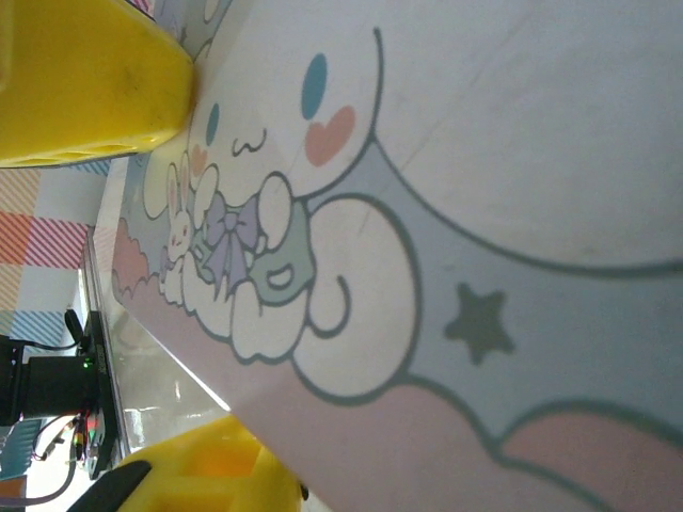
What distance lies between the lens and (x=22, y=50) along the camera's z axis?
85 millimetres

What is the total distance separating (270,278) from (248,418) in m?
0.024

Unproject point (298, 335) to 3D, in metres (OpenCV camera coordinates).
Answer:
(-0.005, 0.011, 0.059)

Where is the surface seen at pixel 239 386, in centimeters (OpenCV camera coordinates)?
(-1.6, 2.2, 7.1)

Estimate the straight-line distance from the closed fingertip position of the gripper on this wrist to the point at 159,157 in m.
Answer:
0.077

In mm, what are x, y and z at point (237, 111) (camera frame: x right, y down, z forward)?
(-19, -28, 79)

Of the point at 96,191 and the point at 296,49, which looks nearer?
the point at 296,49

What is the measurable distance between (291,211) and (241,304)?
20 millimetres

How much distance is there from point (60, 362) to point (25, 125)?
1.388 feet

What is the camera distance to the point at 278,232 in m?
0.064

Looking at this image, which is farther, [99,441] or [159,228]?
[99,441]

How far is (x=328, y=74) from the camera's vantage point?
0.204 feet

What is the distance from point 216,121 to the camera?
0.276 feet

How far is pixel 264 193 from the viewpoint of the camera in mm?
70

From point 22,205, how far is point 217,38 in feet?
2.259

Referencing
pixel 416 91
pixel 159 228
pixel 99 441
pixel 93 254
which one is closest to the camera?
pixel 416 91

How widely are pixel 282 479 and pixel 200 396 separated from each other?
0.207m

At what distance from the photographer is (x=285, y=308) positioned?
61 mm

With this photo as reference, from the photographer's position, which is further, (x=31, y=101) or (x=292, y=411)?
(x=31, y=101)

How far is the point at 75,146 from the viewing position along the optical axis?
0.092m

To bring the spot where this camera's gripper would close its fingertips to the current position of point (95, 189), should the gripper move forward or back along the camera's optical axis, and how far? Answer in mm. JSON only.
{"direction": "forward", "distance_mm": 561}

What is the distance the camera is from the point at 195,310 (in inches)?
3.32

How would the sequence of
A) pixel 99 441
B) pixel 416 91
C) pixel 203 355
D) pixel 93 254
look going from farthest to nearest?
pixel 93 254, pixel 99 441, pixel 203 355, pixel 416 91

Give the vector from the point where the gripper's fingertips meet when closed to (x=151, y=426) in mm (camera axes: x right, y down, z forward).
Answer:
(-140, 91, 218)

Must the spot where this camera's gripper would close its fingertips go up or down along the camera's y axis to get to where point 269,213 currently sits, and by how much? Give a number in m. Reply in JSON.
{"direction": "up", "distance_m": 0.042}

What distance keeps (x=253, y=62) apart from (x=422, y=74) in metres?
0.036

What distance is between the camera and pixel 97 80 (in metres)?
0.085
